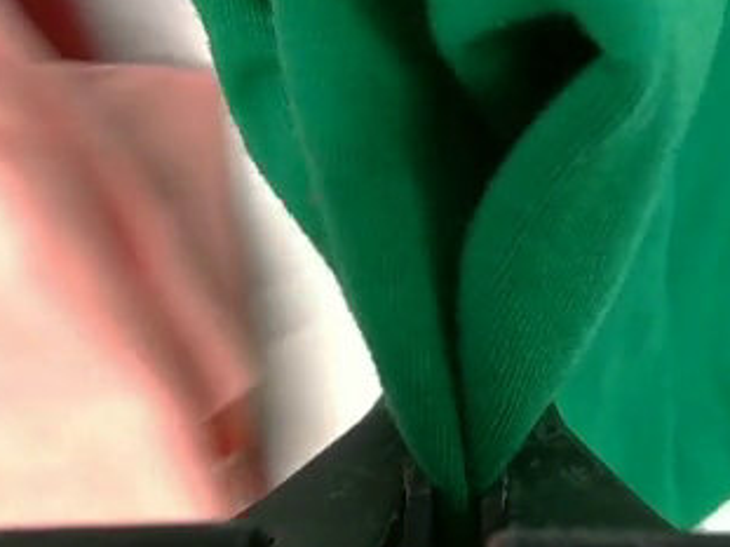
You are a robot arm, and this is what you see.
### What distance separates the spot at pixel (360, 24) from the camera in cm? Digits only.
8.8

### Quick one: the spot at pixel (388, 430) or the spot at pixel (57, 400), which is farther out from the camera?
spot at pixel (57, 400)

### how far between the spot at pixel (151, 451) and the spot at pixel (73, 31)
Give it in cm. Digits only.
11.1

### Depth of the spot at pixel (428, 167) from the viewer in cm? Digits only.
9.1

### How far are the spot at pixel (360, 24) and the spot at pixel (388, 430) from each other in cm? Digits only.
4.3

### What is the depth value of the spot at pixel (151, 451) in cm? Digits only.
24.7

